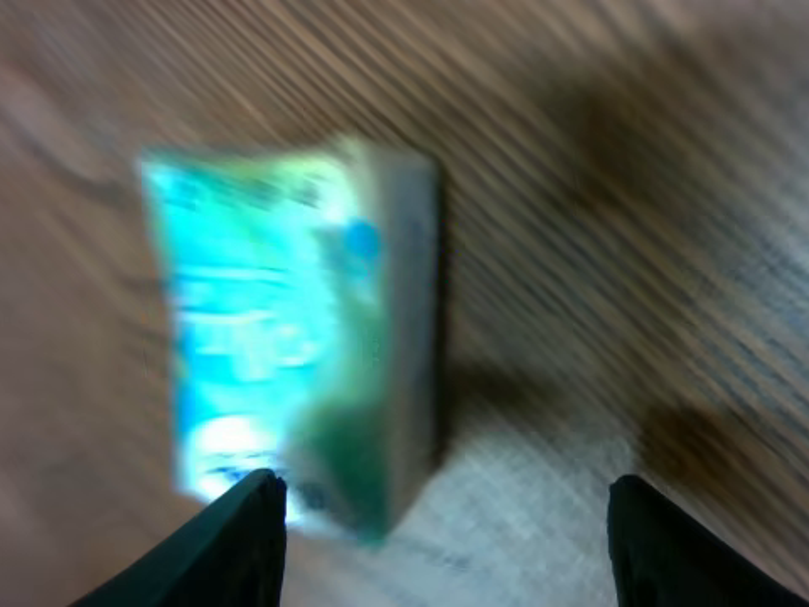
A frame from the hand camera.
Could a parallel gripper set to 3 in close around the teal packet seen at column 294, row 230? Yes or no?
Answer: Yes
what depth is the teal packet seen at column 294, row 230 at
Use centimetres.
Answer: Estimated at 9.1 cm.
